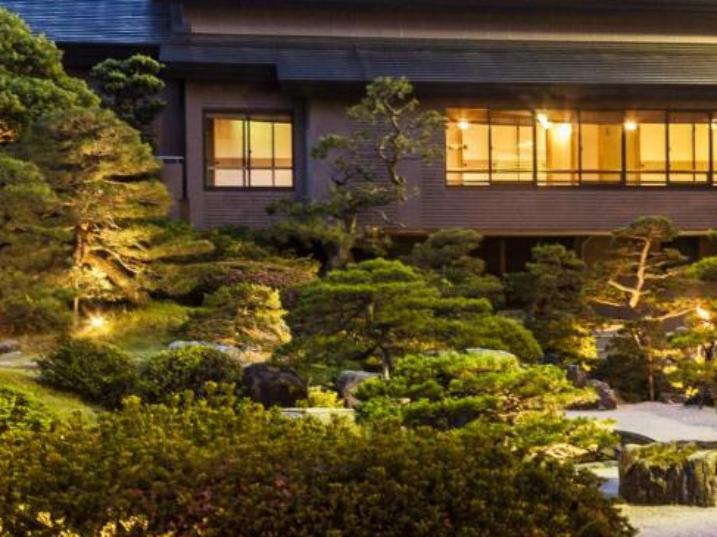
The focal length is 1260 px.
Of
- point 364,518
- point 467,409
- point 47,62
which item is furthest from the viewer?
point 47,62

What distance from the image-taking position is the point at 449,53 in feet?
111

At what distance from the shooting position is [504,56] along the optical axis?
33.3m

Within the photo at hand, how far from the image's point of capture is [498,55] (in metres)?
33.6

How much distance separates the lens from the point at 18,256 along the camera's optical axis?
21.8 m

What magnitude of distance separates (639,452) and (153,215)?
49.9 ft

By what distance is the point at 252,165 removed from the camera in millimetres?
32448

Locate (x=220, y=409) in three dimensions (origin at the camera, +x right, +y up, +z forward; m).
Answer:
(-1.08, -1.11, 9.95)

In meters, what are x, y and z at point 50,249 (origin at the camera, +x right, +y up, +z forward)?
(-5.19, 0.31, 22.01)

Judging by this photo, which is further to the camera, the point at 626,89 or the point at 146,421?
the point at 626,89

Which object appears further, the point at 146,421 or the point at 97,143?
the point at 97,143

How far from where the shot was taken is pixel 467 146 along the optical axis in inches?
1269

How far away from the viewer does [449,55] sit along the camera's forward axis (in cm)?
3355

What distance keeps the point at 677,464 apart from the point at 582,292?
14.0 metres

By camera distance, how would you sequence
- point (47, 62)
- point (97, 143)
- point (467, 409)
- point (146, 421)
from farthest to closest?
point (47, 62), point (97, 143), point (467, 409), point (146, 421)

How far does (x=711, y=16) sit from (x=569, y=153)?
649 cm

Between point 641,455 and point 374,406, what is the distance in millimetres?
2964

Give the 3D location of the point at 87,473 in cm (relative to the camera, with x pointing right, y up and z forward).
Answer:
(-159, -121, 756)

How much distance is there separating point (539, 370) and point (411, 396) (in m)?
1.19

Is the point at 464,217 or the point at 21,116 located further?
the point at 464,217

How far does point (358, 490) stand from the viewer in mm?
7198

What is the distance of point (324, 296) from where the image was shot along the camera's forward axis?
56.1ft

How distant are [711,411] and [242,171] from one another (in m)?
14.9
